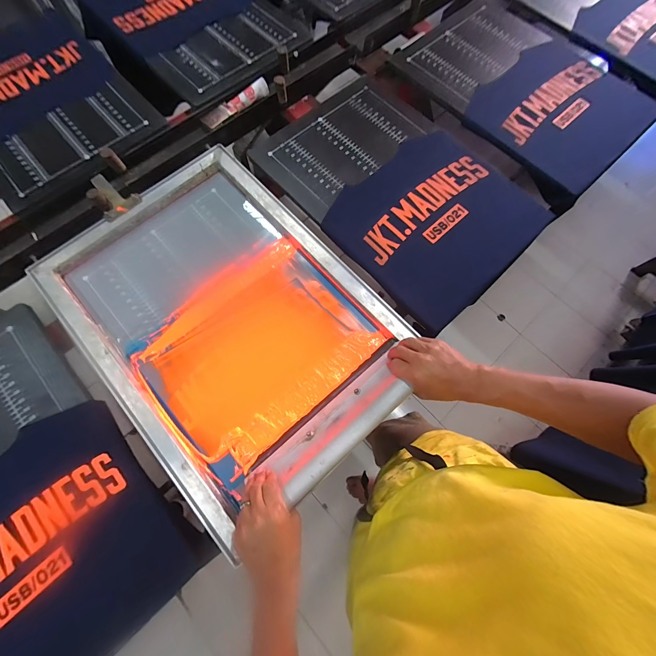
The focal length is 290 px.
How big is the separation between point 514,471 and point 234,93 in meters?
0.93

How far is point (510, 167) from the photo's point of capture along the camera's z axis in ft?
2.32

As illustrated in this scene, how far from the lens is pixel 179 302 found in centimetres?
58.0

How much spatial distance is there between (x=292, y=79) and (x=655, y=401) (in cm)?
98.3

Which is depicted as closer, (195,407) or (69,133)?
(195,407)

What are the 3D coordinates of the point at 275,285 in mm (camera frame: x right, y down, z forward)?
(-105, -85, 593)

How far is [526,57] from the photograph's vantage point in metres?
0.77

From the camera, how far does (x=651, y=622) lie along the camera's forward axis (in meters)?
0.15

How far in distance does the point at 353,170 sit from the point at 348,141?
0.269ft

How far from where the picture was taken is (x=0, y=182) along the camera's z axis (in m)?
0.64

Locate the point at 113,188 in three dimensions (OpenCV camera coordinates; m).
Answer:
(-0.436, -0.283, 0.596)

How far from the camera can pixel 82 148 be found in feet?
2.22

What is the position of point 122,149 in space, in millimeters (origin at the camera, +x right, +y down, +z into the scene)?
(-478, -414, 683)

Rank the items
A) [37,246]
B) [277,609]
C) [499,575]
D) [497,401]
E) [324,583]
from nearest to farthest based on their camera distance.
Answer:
[499,575] < [277,609] < [497,401] < [37,246] < [324,583]

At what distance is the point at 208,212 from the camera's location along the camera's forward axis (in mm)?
638

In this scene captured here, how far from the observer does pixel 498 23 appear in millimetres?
794

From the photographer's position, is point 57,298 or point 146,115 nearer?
point 57,298

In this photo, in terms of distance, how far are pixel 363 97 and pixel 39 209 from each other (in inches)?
30.71

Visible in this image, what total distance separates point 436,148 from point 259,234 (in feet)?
1.50

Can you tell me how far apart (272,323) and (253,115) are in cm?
54.1

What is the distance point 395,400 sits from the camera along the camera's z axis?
429 millimetres

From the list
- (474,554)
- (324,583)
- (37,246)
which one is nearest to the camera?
(474,554)
